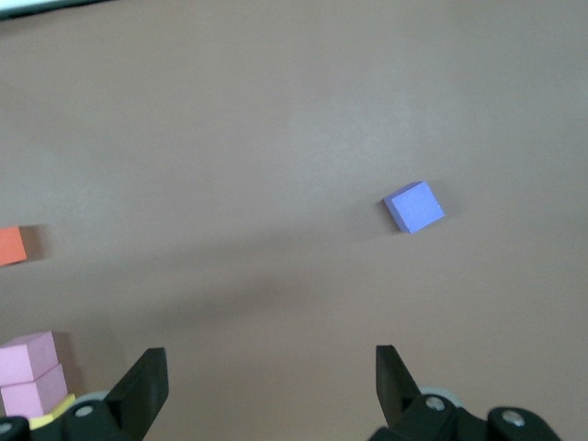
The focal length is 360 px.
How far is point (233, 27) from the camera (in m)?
0.571
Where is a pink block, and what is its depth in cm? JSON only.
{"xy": [32, 353], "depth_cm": 57.1}
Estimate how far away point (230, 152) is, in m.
0.591
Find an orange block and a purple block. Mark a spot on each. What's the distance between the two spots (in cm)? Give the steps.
Orange block: at (11, 244), depth ≈ 58.6 cm
Purple block: at (413, 207), depth ≈ 53.5 cm
Gap across the image ≈ 65.4 cm
Depth gap = 58.6 - 53.5 = 5.1 cm
Total distance = √(gap across the image² + depth gap²) = √(65.4² + 5.1²) = 65.6 cm
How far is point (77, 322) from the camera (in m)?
0.630
